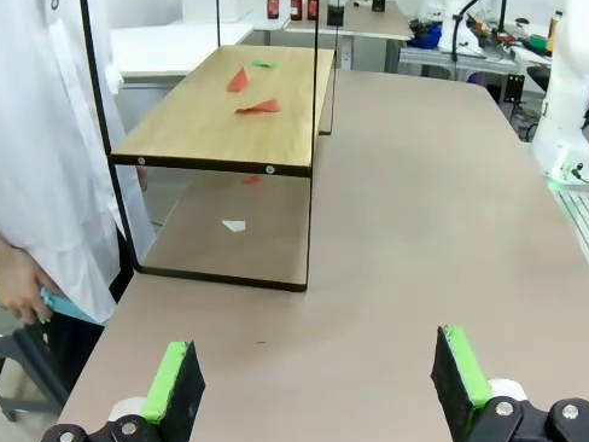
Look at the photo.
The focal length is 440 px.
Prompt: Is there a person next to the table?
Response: Yes, on the left side.

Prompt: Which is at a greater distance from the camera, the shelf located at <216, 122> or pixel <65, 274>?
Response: pixel <65, 274>

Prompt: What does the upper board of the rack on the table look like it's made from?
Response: It looks like it's made of light-coloured wood.

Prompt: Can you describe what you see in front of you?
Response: A two-level rack with small red, green and white scraps stands on a long brownish table, with someone in a white coat to the left, more tables and equipment behind, and two black and green gripper fingers in the foreground.

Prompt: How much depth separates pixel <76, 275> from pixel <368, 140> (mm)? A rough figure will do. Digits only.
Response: 141

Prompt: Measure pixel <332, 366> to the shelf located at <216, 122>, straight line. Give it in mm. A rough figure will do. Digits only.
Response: 281

